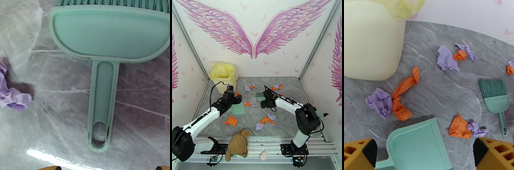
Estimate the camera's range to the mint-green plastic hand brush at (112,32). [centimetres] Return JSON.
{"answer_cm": 13.7}
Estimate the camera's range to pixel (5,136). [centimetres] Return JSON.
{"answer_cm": 16.4}
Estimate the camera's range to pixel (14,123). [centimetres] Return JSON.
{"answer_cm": 16.0}
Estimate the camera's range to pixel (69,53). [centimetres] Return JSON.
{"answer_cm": 14.2}
